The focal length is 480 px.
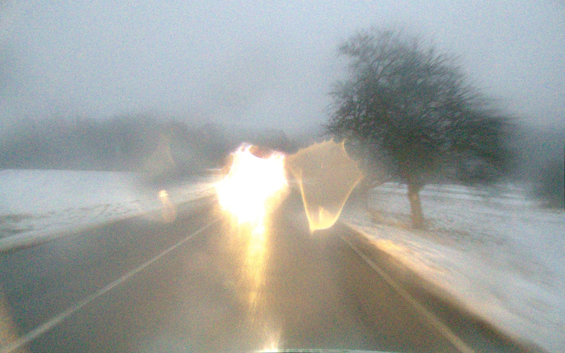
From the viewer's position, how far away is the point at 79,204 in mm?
24581

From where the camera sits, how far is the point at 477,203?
877 inches

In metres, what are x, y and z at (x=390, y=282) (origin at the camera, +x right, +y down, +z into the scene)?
(1.52, 1.52, 6.98)

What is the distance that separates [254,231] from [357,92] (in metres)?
10.5

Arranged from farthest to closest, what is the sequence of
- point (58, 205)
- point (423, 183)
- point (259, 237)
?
point (58, 205) → point (423, 183) → point (259, 237)

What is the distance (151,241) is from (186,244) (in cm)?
131

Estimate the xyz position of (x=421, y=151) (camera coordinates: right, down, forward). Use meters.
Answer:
(5.13, -0.82, 18.18)

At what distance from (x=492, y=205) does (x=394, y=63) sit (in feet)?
25.4

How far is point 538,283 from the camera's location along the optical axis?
8158 millimetres

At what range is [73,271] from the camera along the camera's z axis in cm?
783

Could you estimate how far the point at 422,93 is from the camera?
1993 centimetres

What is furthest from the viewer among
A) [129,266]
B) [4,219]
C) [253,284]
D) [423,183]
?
[423,183]

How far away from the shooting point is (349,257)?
9075mm

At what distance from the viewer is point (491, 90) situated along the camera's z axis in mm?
17191

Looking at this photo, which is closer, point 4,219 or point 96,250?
point 96,250

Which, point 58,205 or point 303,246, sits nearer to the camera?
point 303,246

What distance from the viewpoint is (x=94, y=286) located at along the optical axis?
6.77 metres

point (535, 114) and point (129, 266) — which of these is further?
point (535, 114)

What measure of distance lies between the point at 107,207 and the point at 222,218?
414 inches

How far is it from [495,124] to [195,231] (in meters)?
10.6

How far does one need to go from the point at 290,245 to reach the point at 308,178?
17025 millimetres

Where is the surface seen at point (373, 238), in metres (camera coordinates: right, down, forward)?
(2.14, 1.53, 11.76)

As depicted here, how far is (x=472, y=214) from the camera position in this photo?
38.3 metres
